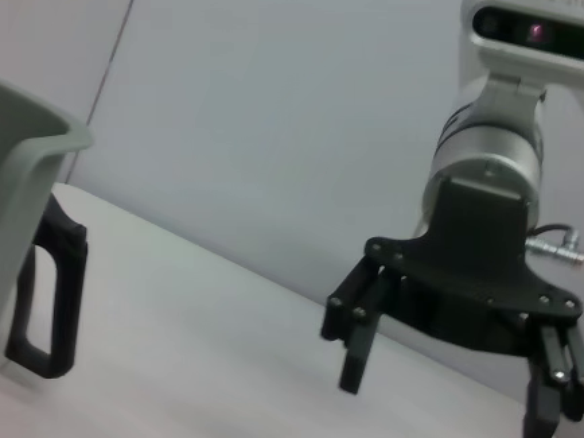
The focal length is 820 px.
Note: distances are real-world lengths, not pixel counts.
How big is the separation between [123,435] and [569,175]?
1.792 feet

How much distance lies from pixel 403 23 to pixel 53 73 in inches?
14.21

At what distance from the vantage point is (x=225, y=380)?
24.86 inches

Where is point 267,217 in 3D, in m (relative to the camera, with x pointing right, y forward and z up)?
(-0.028, 0.919, 0.001)

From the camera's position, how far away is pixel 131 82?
0.926 m

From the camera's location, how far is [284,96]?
0.892 m

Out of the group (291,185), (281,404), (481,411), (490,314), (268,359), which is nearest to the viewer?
(490,314)

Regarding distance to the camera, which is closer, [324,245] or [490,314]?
[490,314]

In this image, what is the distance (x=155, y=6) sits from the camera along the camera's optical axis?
0.905 metres

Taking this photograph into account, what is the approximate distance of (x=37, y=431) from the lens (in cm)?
46.4

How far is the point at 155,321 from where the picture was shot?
0.682 metres

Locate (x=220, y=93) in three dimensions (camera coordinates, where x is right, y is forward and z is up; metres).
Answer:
(-0.080, 0.907, 0.140)

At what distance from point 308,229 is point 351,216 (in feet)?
0.166

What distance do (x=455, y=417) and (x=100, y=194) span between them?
0.469 meters

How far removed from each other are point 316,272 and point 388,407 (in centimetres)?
23.0

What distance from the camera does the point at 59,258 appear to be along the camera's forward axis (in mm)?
462

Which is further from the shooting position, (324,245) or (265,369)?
(324,245)

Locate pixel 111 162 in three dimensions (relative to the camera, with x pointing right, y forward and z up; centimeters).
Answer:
(-21.1, 94.7, 6.6)

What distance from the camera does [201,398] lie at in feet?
1.927

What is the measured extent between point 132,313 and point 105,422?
0.182 meters

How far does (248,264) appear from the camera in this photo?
0.933 metres

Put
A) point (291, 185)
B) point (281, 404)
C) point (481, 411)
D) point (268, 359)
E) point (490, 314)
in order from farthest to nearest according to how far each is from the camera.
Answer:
point (291, 185), point (481, 411), point (268, 359), point (281, 404), point (490, 314)

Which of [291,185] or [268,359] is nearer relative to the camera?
[268,359]
